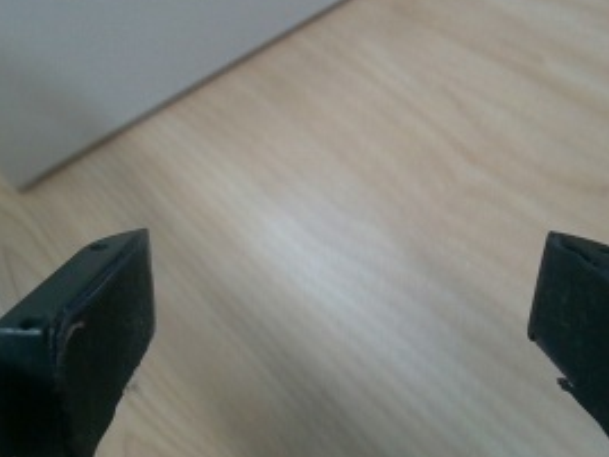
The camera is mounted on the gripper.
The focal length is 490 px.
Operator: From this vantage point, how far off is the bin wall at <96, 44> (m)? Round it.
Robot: approximately 0.22 meters
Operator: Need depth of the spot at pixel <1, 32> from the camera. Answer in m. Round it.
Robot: approximately 0.19 meters
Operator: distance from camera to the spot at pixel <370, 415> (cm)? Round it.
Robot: approximately 18 centimeters
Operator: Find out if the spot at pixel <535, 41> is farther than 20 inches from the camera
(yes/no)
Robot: no
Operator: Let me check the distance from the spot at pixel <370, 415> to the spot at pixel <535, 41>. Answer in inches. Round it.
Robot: approximately 9 inches
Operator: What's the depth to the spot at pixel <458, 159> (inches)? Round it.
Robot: approximately 10 inches
